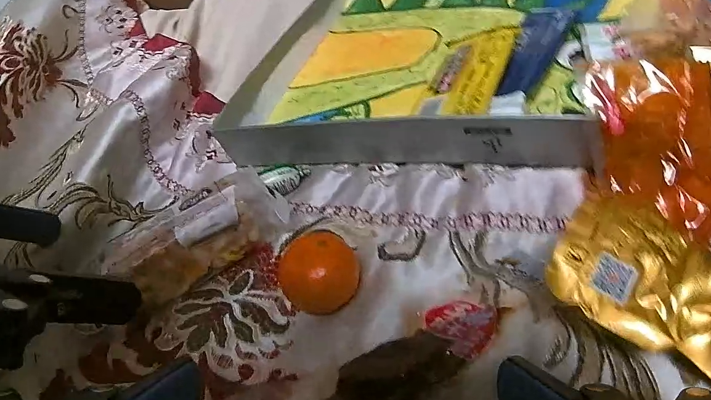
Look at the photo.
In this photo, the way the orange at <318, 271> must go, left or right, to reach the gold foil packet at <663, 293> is right.
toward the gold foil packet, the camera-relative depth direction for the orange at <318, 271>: closer
